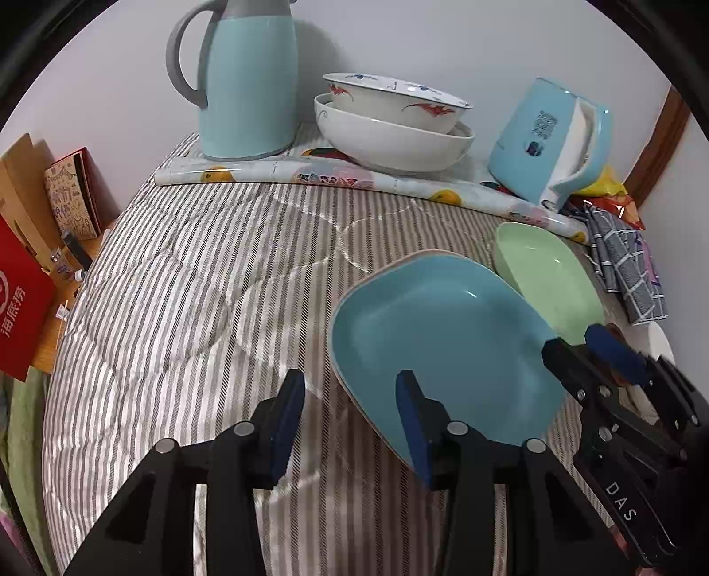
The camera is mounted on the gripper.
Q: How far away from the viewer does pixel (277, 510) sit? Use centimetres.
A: 12 centimetres
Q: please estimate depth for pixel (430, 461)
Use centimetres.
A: 7 centimetres
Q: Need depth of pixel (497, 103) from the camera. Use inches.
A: 12 inches
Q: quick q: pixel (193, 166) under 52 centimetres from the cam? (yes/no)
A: yes
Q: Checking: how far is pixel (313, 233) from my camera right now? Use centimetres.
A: 23 centimetres
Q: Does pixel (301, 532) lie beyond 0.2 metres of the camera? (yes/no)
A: no
